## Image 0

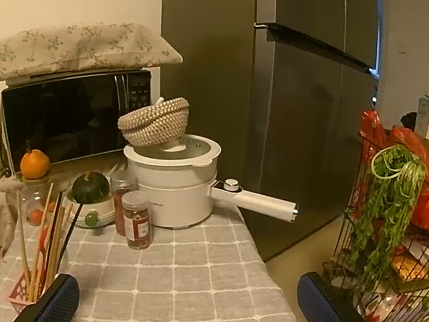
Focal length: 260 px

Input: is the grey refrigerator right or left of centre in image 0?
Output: right
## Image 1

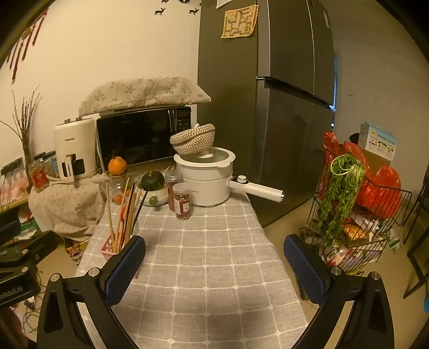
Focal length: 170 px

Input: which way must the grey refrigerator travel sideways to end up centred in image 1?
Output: left
